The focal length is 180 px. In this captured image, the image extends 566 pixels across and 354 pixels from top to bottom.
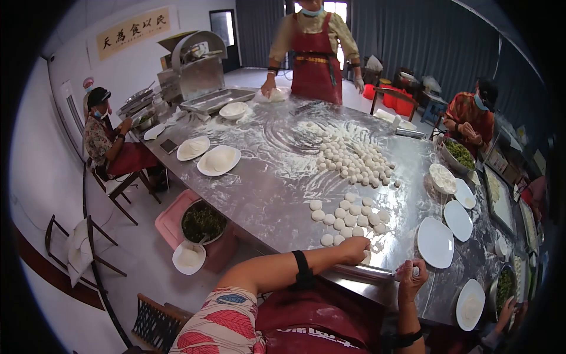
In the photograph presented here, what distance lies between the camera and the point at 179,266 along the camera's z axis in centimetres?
67.5

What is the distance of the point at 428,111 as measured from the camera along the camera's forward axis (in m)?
2.047

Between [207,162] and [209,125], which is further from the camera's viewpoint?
[209,125]

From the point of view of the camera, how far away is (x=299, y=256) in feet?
1.144

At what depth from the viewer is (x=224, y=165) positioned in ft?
2.273

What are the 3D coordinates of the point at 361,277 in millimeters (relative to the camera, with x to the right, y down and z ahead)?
(197, 248, 393)

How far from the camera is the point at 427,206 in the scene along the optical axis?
52.9cm

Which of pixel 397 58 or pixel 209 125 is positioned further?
pixel 397 58

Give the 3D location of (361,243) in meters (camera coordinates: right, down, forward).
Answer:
(0.180, 0.146, 0.387)

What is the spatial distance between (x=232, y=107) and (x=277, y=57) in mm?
426

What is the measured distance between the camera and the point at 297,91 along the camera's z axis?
1.108 meters

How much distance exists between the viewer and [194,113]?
1.078 m

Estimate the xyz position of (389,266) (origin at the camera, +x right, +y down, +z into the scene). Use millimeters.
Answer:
(291, 237, 408)

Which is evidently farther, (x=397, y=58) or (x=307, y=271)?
(x=397, y=58)

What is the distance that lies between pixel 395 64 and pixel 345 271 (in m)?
3.441

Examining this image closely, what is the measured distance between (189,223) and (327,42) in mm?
1264

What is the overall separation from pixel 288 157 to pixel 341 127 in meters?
0.362

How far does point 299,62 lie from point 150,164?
4.306ft

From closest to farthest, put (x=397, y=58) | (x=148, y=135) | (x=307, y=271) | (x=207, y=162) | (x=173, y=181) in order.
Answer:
(x=307, y=271), (x=207, y=162), (x=148, y=135), (x=173, y=181), (x=397, y=58)

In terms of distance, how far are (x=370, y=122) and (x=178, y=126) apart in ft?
3.859

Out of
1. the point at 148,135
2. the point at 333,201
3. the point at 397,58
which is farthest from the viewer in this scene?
the point at 397,58

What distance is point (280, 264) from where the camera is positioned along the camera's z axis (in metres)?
0.323

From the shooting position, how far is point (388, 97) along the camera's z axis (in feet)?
7.191
